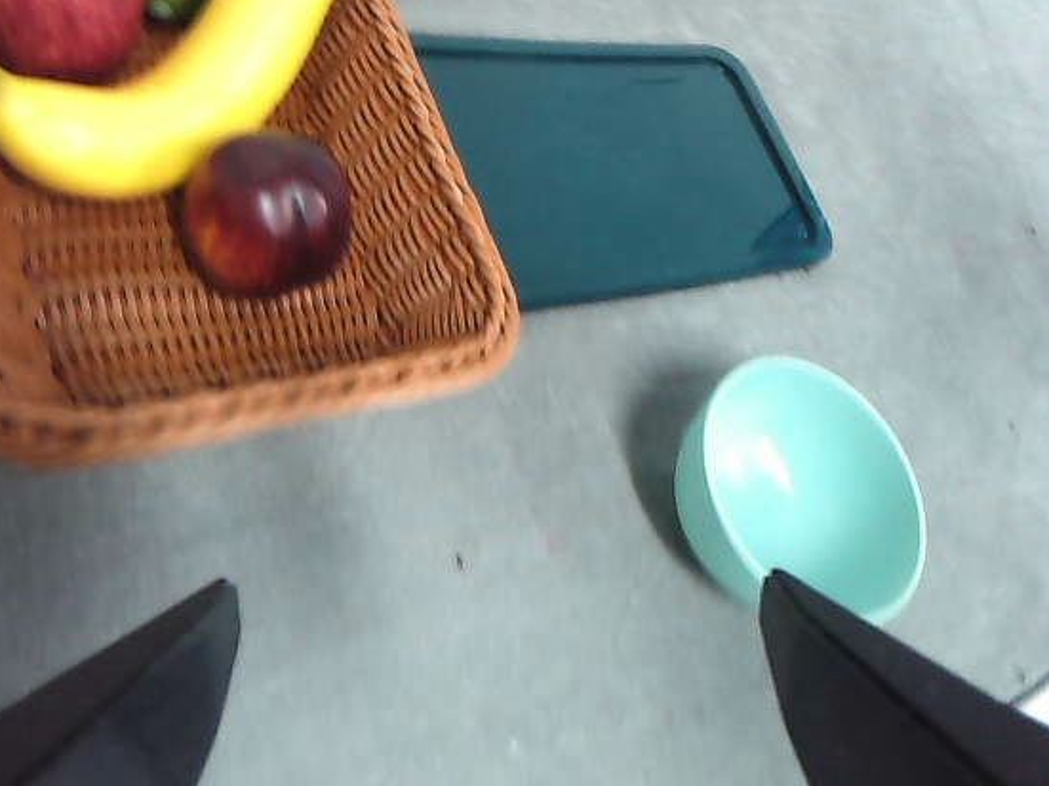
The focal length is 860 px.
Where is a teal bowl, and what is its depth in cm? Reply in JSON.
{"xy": [800, 484], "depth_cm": 44.9}
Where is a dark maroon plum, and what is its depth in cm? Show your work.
Position in the image: (267, 210)
Edges: (176, 214), (351, 214)
Apparent span = 351 - 176 = 175 px
Real span ≈ 6.6 cm
Depth = focal length · real span / apparent span = 860 · 6.6 / 175 = 32.4 cm
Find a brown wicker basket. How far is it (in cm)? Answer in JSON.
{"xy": [242, 364], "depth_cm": 34.5}
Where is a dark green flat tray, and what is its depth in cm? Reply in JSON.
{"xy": [613, 162], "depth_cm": 49.0}
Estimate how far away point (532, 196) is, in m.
0.452
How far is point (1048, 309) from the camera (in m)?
0.623
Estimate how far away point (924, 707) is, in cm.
8.4
